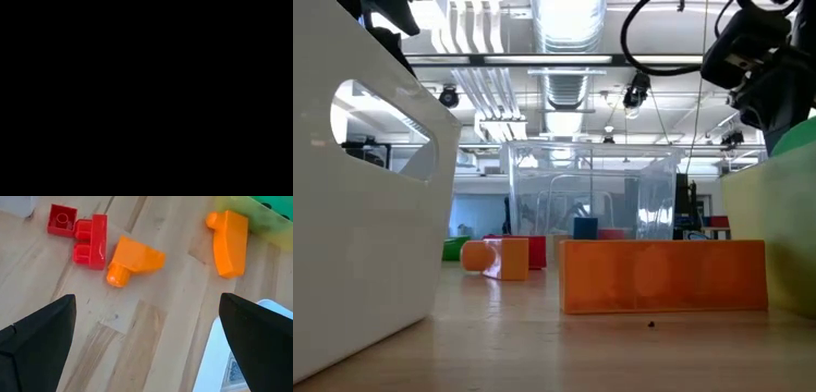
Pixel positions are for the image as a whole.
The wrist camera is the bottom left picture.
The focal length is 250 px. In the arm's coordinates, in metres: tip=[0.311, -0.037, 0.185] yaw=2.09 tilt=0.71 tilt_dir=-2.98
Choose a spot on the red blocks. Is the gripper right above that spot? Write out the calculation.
Red blocks: pixel (81, 235)
Going straight down, the gripper lands at: (88, 325)
Offset right in the image ≈ -0.016 m
Offset up in the image ≈ 0.106 m
Image right, in the arm's axes = (cos(yaw), sin(yaw)) = (cos(2.09), sin(2.09)) = (-0.496, 0.868)
Image up, in the arm's axes = (-sin(yaw), cos(yaw)) = (-0.868, -0.496)
Move = offset right · image right + offset up · image up = -0.016 · (-0.496, 0.868) + 0.106 · (-0.868, -0.496) = (-0.084, -0.066) m
New position = tip + move = (0.311, -0.037) + (-0.084, -0.066) = (0.227, -0.103) m
Length of the move = √((-0.084)² + (-0.066)²) = 0.107 m
Lined up (within 0.02 m)? 0.107 ≥ 0.02, so no
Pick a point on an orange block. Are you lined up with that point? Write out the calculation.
Orange block: pixel (133, 260)
Going straight down, the gripper lands at: (88, 325)
Offset right in the image ≈ 0.046 m
Offset up in the image ≈ 0.077 m
Image right, in the arm's axes = (cos(yaw), sin(yaw)) = (cos(2.09), sin(2.09)) = (-0.496, 0.868)
Image up, in the arm's axes = (-sin(yaw), cos(yaw)) = (-0.868, -0.496)
Move = offset right · image right + offset up · image up = 0.046 · (-0.496, 0.868) + 0.077 · (-0.868, -0.496) = (-0.090, 0.002) m
New position = tip + move = (0.311, -0.037) + (-0.090, 0.002) = (0.221, -0.035) m
Length of the move = √((-0.090)² + 0.002²) = 0.090 m
Lined up (within 0.02 m)? 0.090 ≥ 0.02, so no
